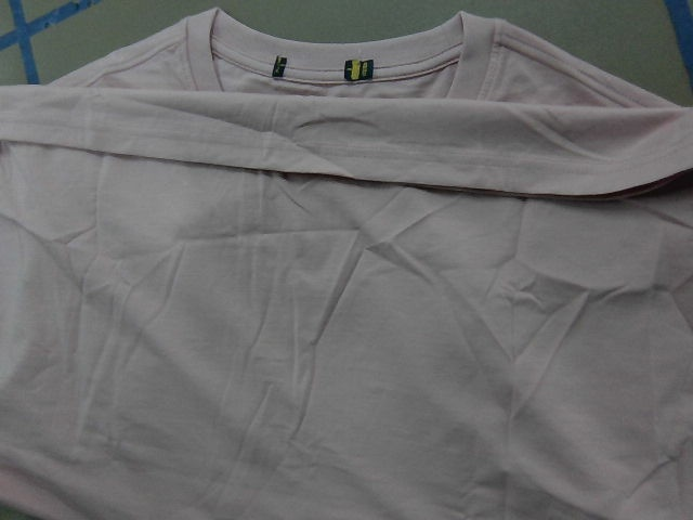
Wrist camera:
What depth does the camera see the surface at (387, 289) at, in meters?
approximately 0.290 m

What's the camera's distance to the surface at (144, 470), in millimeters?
approximately 327 mm

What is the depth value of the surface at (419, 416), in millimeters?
approximately 284 mm

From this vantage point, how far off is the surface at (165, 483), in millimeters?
approximately 323 mm

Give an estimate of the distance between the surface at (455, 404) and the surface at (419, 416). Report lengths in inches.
approximately 0.8 in

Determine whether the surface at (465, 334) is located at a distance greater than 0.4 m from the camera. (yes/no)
no

